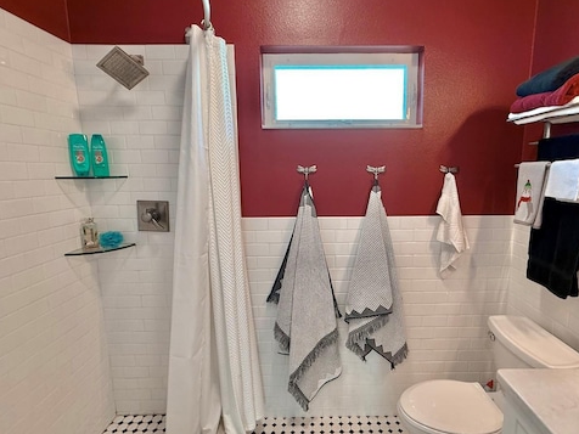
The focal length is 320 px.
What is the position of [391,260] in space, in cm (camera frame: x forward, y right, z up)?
(164, 54, -23)

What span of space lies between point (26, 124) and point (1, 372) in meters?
0.96

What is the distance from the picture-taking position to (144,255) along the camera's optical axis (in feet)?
5.92

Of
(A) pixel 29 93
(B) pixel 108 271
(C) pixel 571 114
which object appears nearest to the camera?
(C) pixel 571 114

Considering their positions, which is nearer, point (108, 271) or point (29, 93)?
point (29, 93)

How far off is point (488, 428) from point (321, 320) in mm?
823

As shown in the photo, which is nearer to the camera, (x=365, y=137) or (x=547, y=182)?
(x=547, y=182)

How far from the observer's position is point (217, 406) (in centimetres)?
173

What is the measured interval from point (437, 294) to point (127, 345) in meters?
1.76

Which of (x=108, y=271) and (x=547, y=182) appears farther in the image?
(x=108, y=271)

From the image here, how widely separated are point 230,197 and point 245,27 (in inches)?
32.8

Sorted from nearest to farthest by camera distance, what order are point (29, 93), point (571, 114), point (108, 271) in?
point (571, 114), point (29, 93), point (108, 271)

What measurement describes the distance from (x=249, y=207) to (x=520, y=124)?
1.38 meters

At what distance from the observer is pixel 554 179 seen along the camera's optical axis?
44.5 inches

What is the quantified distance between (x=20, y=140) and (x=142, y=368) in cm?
131

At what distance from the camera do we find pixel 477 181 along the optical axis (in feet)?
5.31

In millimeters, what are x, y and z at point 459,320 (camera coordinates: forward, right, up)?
(1736, 967, -585)

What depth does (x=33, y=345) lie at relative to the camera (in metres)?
1.43

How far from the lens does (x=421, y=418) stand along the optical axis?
128 centimetres

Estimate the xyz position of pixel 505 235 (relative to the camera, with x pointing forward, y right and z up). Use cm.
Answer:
(165, 118, -10)

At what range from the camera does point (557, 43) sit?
136cm

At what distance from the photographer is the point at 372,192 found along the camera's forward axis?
163 centimetres

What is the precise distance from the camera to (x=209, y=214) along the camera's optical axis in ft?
5.07
